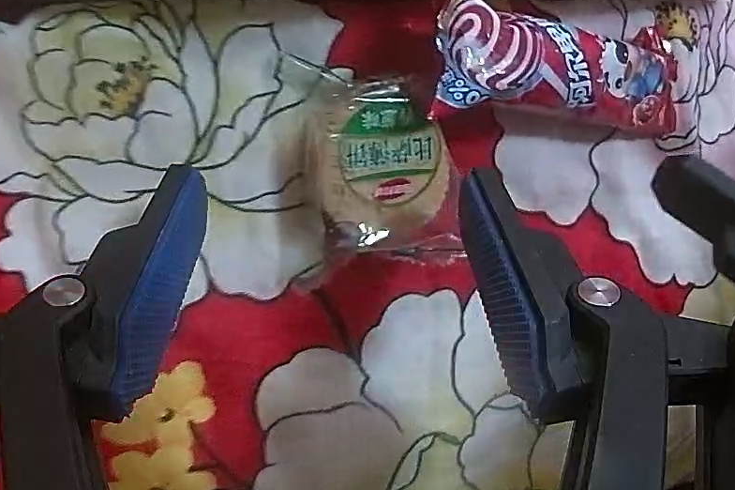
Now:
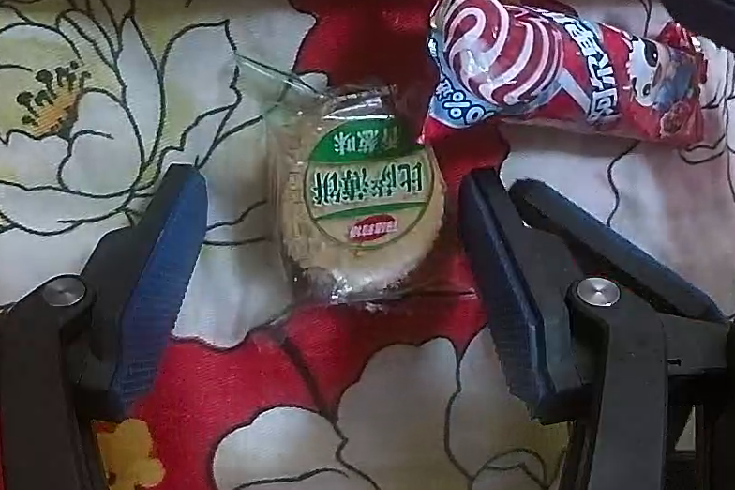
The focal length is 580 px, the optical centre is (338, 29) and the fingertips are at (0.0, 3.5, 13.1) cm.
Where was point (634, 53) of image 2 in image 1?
[606, 51]
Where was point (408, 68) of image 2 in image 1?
[419, 62]
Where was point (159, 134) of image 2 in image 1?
[213, 114]
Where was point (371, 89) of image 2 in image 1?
[390, 79]
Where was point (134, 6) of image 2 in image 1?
[195, 11]
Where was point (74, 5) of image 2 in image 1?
[145, 10]
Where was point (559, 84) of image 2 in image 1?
[540, 75]
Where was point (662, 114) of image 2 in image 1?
[634, 105]
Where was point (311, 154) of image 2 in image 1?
[344, 128]
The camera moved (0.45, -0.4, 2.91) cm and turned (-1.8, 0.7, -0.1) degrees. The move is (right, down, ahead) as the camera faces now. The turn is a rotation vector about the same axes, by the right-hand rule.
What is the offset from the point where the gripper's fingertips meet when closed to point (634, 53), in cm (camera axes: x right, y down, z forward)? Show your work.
Same point in image 1: (606, 51)
Lens distortion: noticeable, but triangulation still works here
Corrected for the turn = (606, 51) rotated by (1.8, -0.7, 0.1) degrees = (597, 33)
Disparity in x = 597 - 634 = -37 px
Pixels from centre = 597 - 338 = 259 px
Depth = (focal length · move right - pixels from centre · move ahead) / disparity = (580 · 0.45 - 259 · 2.91) / (-37) = (261 - 753.69) / (-37) = -492.69 / (-37) = 13.3 cm
Right of the camera ≈ 7.5 cm
Down from the camera ≈ 0.6 cm
Offset = (right, down, depth) - fingertips = (7.5, 0.6, 13.3) - (0.0, 3.5, 13.1) = (7.5, -2.9, 0.2) cm
If I closed now, would that point be between the fingertips? no
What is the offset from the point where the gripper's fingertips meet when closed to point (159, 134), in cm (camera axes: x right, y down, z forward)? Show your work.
Same point in image 1: (213, 114)
Lens distortion: too large to triangulate
Depth by eye ≈ 11.7 cm
Right of the camera ≈ -3.8 cm
Down from the camera ≈ 2.2 cm
Offset = (right, down, depth) - fingertips = (-3.8, 2.2, 11.7) - (0.0, 3.5, 13.1) = (-3.8, -1.3, -1.4) cm
If I closed now, would that point be between the fingertips? maybe
